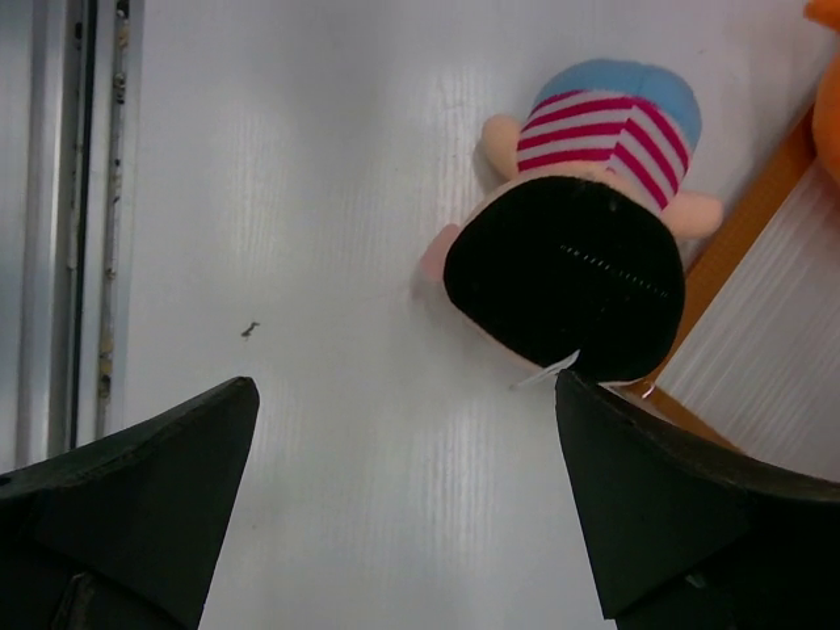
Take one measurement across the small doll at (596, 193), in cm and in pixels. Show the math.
True span ~ 15.5 cm
Endpoints: (519, 360), (656, 67)
Span in the image = sqrt((656 - 519)**2 + (360 - 67)**2) = 323 px
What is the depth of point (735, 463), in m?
0.081
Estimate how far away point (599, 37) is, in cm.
31.3
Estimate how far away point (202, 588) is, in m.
0.112
